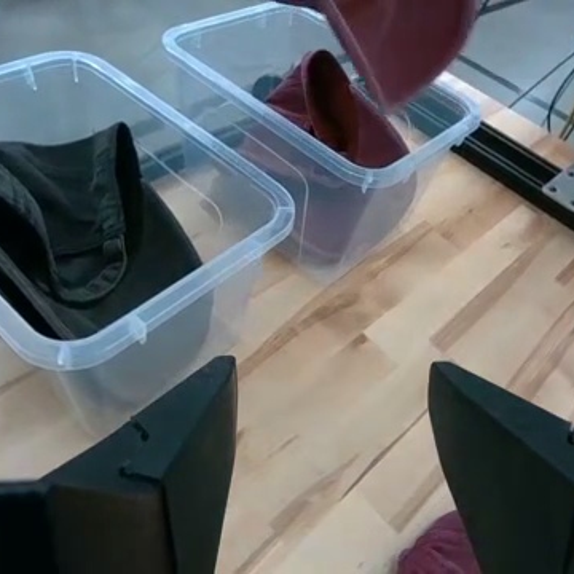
The forward distance from the fingertips along the gripper's axis to the dark olive cap near (59, 208) is 0.309 meters.
Measured against the claw, the dark olive cap near (59, 208) lies left.
